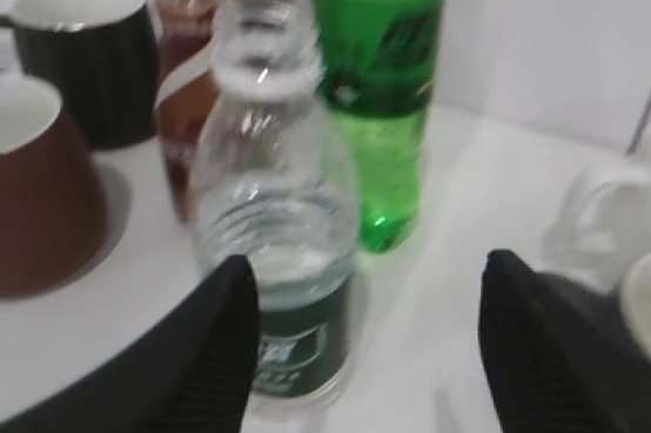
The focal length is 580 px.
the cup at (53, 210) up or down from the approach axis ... down
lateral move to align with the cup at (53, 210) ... left by 15 cm
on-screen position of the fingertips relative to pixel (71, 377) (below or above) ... above
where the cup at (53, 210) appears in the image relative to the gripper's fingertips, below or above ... above
